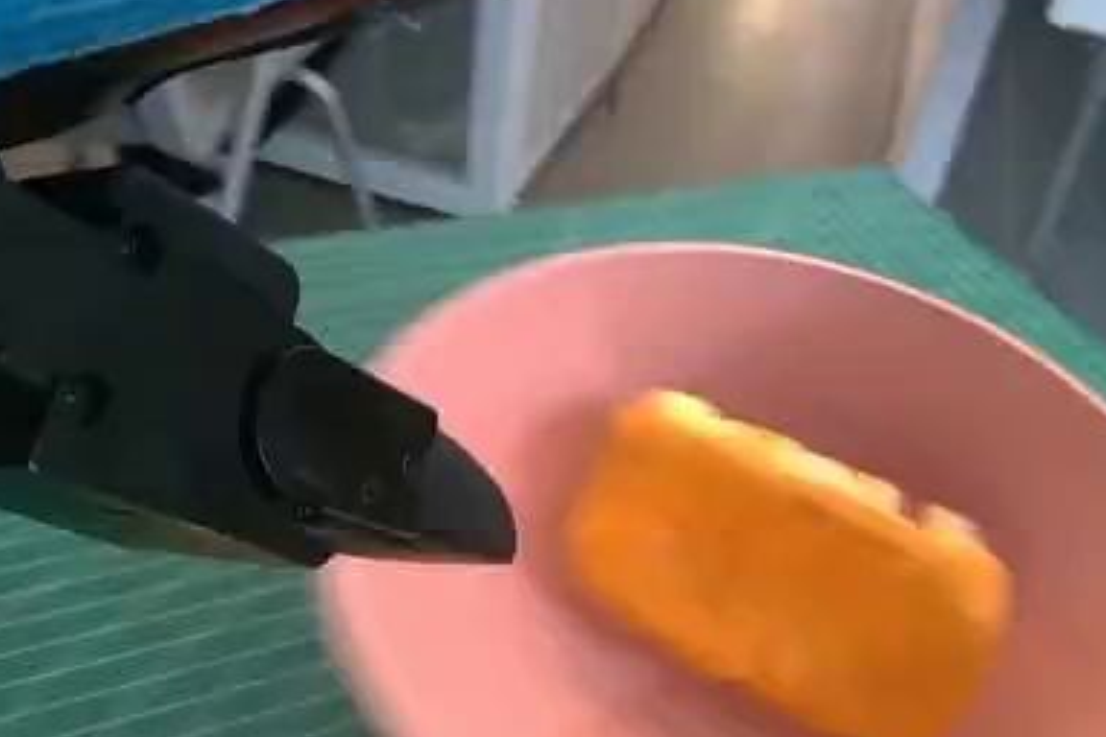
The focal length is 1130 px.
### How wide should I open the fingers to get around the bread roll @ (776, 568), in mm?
About 58 millimeters.

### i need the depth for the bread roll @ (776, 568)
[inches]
About 10.3 inches.

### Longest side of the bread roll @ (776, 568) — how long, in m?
About 0.099 meters.

